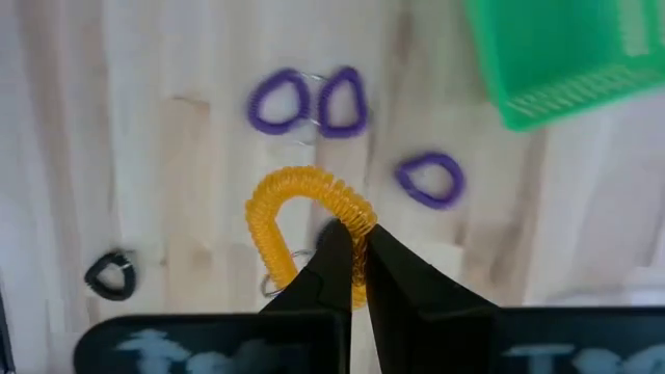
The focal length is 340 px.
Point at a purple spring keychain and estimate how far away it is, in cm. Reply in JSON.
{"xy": [440, 159], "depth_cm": 26.4}
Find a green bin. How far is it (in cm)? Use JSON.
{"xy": [572, 52], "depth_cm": 23.6}
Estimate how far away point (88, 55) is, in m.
0.278
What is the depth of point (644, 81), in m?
0.191
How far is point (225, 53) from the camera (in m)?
0.266
